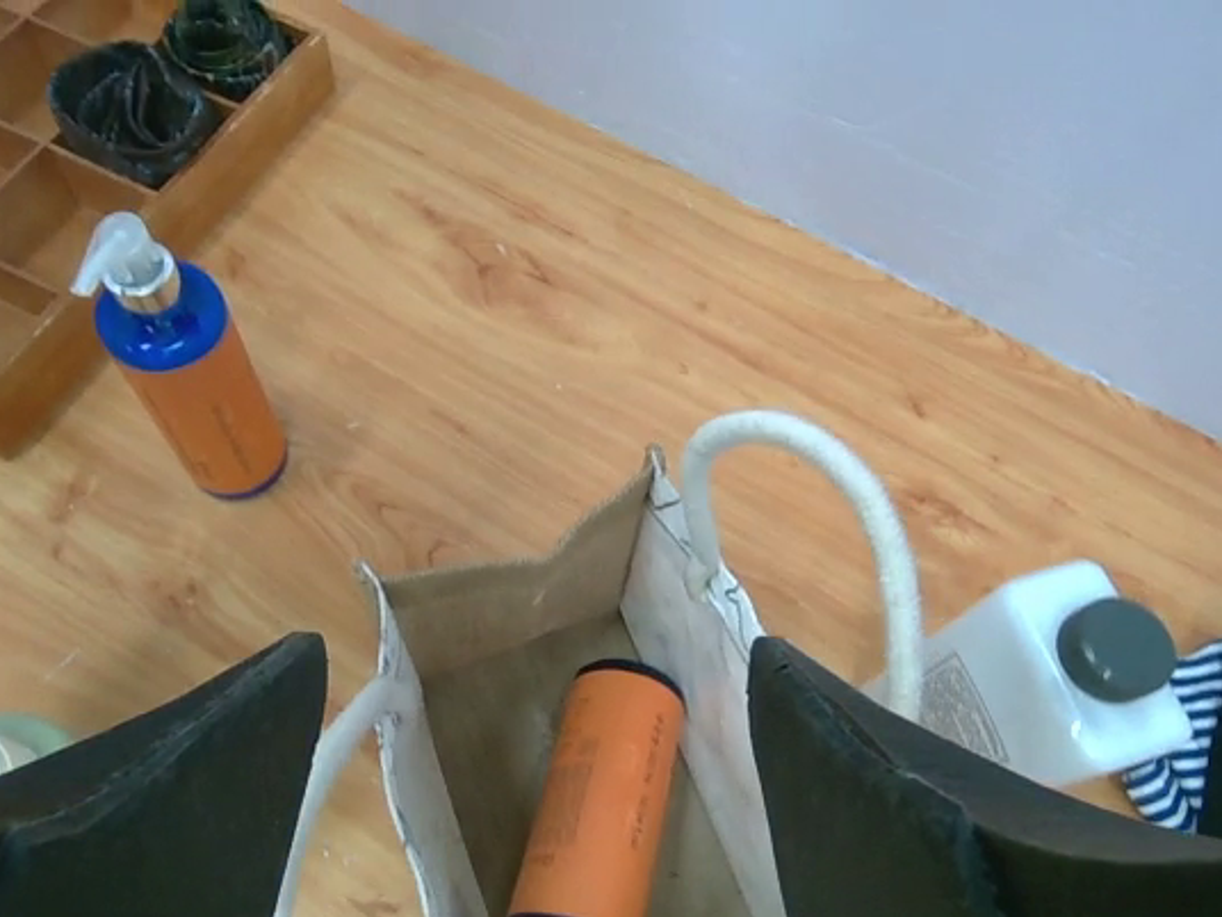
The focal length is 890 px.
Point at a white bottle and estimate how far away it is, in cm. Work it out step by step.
Position in the image: (1047, 678)
Edge pixels: (1018, 580), (1075, 781)
Apparent span = sqrt((1075 - 1018)^2 + (781 - 580)^2) = 209 px
True span: about 7.5 cm
Depth = focal length * true span / apparent span = 890 * 7.5 / 209 = 31.9 cm
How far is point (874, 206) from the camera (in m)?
0.56
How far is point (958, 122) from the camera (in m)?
0.49
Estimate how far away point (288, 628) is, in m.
0.47
